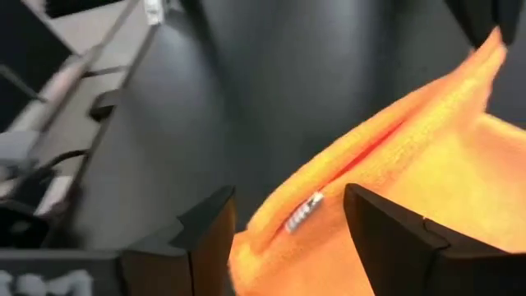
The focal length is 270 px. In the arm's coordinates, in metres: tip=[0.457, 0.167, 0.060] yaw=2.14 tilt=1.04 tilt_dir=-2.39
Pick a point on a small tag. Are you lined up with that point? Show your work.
Small tag: pixel (303, 215)
Spot straight below the gripper: (294, 205)
Offset right in the picture ≈ 0.003 m
Offset up in the picture ≈ -0.003 m
Picture right, in the arm's axes = (cos(yaw), sin(yaw)) = (cos(2.14), sin(2.14)) = (-0.539, 0.842)
Picture up, in the arm's axes = (-sin(yaw), cos(yaw)) = (-0.842, -0.539)
Move = offset right × picture right + offset up × picture up = 0.003 × (-0.539, 0.842) + (-0.003) × (-0.842, -0.539) = (0.001, 0.004) m
Goal = tip + move = (0.457, 0.167) + (0.001, 0.004) = (0.458, 0.171) m
Distance to move = √(0.001² + 0.004²) = 0.004 m
Lined up (within 0.02 m)? 0.004 < 0.02, so yes
